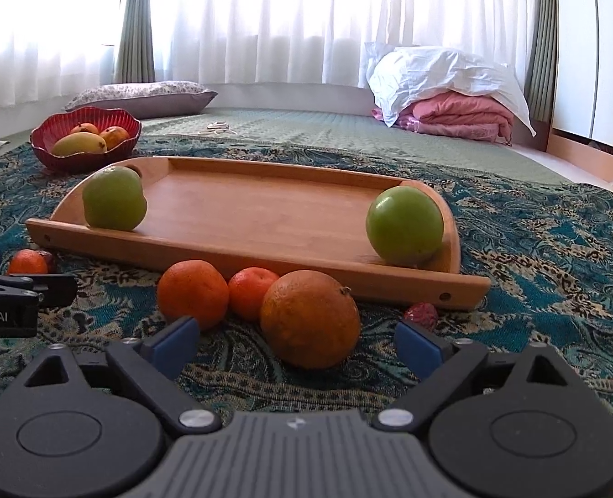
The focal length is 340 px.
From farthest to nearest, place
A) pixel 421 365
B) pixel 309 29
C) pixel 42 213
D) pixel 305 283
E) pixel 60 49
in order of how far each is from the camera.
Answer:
1. pixel 309 29
2. pixel 60 49
3. pixel 42 213
4. pixel 305 283
5. pixel 421 365

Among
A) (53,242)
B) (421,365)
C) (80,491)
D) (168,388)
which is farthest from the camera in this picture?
(53,242)

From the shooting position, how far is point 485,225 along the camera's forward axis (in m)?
0.35

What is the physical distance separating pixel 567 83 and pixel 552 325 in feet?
5.39

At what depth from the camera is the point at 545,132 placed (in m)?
1.38

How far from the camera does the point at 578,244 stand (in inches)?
12.83

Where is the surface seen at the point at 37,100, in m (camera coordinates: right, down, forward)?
(-1.125, -0.615, 0.990)

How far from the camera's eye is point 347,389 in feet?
0.50

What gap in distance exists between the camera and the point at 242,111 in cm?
147.7

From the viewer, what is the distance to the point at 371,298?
216 millimetres

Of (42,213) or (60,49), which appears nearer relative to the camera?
(42,213)

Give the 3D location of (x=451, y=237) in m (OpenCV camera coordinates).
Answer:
(0.110, -0.008, 0.244)

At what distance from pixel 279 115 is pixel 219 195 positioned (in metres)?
1.14

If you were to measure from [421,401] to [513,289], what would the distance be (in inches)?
8.96

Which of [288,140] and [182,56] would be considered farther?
[182,56]

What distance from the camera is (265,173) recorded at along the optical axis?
1.441 feet

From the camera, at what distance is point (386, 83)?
1.32 metres

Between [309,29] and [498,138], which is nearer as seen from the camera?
[498,138]

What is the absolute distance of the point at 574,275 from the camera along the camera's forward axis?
0.26 meters

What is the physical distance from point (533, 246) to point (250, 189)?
33.4 centimetres

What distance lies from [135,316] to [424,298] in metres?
0.18

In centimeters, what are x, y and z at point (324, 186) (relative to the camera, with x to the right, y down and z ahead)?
(2.3, -7.8, 42.2)

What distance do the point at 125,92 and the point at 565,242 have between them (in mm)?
1534
